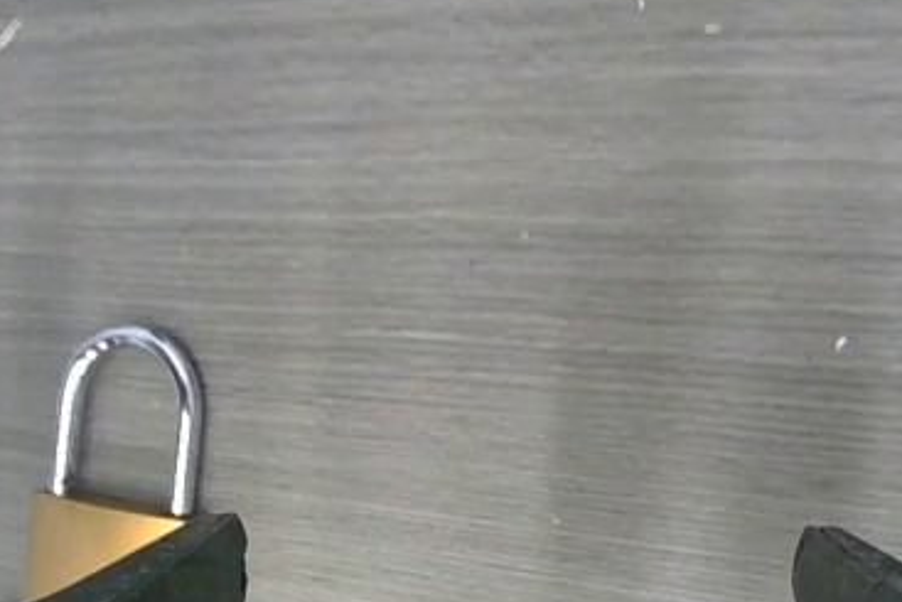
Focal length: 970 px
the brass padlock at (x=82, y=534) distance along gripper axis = 9.3 cm
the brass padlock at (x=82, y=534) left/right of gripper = left
